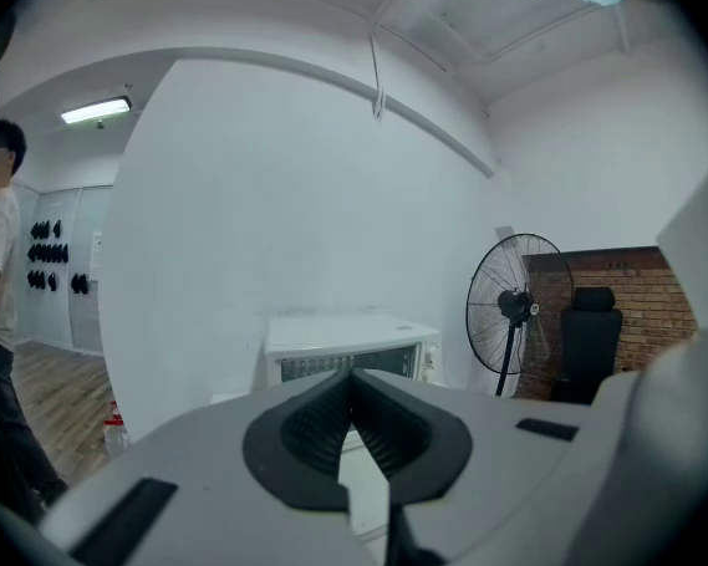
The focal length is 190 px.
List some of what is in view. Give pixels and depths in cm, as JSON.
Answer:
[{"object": "oven", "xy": [344, 348], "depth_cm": 35.4}]

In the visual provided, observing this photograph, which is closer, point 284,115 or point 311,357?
point 311,357

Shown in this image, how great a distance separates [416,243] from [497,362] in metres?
0.814

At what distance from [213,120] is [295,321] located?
2.559ft

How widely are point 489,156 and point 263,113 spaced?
5.850 ft

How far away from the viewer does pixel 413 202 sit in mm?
856

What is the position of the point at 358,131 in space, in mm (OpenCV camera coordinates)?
(30, -688, 704)

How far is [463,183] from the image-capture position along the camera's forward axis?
109.0cm

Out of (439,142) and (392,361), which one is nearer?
(392,361)

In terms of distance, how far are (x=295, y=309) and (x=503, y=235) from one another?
64.55 inches

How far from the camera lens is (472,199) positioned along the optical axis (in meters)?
1.138

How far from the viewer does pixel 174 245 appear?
425mm

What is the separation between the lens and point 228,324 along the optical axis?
0.513m

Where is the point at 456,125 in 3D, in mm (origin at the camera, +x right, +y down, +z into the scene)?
(754, -1128, 1009)

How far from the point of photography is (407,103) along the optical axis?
782 millimetres

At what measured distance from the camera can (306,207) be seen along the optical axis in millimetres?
618

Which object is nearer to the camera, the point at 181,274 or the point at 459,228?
the point at 181,274

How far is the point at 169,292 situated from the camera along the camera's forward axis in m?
0.424
